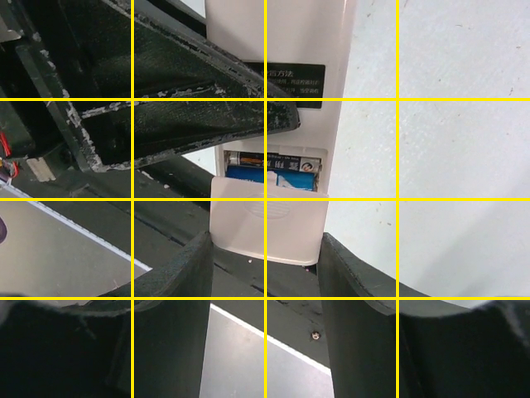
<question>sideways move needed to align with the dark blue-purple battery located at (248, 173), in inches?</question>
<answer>left by 0.3 in</answer>
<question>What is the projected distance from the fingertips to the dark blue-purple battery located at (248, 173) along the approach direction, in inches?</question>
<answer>roughly 0.6 in</answer>
